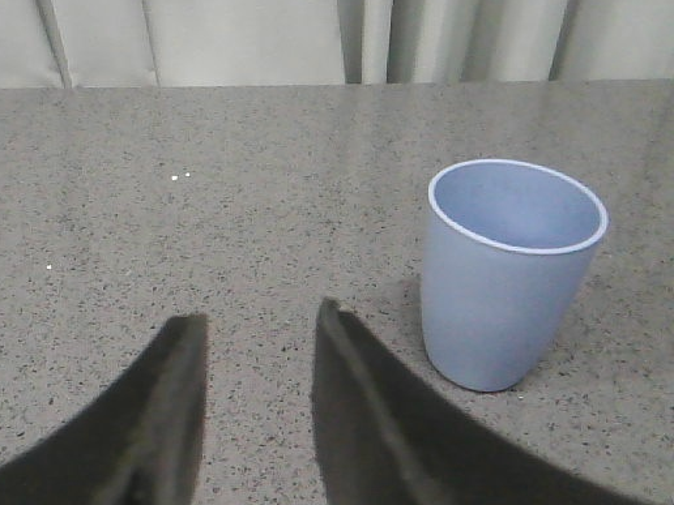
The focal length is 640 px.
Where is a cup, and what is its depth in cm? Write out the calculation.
Position in the image: (515, 227)
Opposite edges: (439, 369), (537, 166)
Apparent size = √((537 - 439)² + (369 - 166)²) = 225 px
True size ≈ 11.7 cm
Distance from the camera = focal length · true size / apparent size = 640 · 11.7 / 225 = 33.3 cm
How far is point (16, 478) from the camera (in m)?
0.067
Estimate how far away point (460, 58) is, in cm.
69.0
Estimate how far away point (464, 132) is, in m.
0.582
